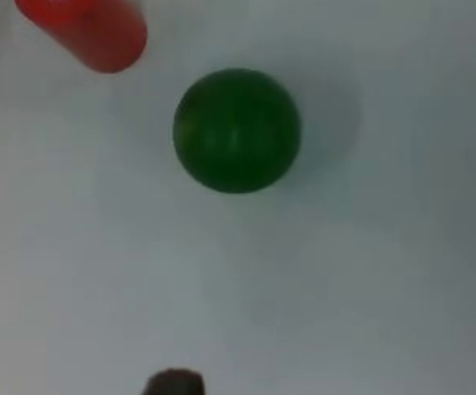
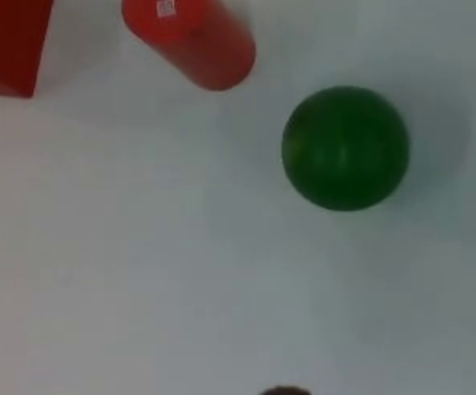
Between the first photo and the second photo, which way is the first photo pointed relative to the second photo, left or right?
Right
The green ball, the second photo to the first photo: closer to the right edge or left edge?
Left edge
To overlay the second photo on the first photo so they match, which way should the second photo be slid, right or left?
Left
